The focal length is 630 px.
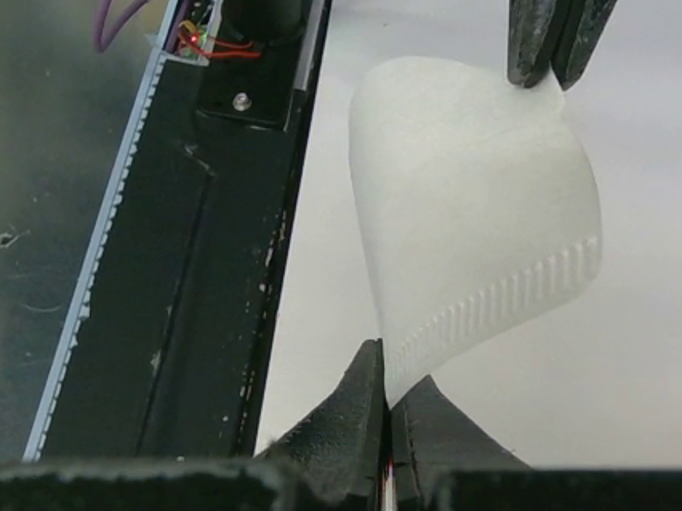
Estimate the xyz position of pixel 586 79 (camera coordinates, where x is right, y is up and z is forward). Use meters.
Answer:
(0.220, 0.158, 0.551)

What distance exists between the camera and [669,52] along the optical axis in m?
0.569

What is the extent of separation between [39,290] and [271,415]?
183mm

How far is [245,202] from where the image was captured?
48.2 centimetres

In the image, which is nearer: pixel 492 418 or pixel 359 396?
pixel 359 396

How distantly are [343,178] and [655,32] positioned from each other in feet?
1.122

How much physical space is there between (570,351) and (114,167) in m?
0.369

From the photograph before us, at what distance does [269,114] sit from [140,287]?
0.169 metres

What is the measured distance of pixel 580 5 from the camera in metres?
0.099

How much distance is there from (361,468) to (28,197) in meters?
0.465

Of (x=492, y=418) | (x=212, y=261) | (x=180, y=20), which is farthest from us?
(x=180, y=20)

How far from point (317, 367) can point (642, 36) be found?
1.431 ft

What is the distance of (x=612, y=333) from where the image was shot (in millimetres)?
460

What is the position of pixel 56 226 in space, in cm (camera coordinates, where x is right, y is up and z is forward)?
(-20.3, 2.0, 46.7)

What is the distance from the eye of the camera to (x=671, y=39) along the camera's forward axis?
0.575 meters

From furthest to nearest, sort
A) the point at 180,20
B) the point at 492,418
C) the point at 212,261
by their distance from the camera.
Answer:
the point at 180,20 > the point at 212,261 > the point at 492,418

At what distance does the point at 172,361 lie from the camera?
434mm

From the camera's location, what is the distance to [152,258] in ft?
1.510

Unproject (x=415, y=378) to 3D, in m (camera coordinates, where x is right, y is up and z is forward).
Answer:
(0.013, -0.022, 0.111)

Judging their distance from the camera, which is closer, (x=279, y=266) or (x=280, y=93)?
(x=279, y=266)

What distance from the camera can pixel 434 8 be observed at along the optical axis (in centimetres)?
57.1

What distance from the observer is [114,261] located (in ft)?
1.503

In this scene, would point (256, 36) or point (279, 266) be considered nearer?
point (279, 266)
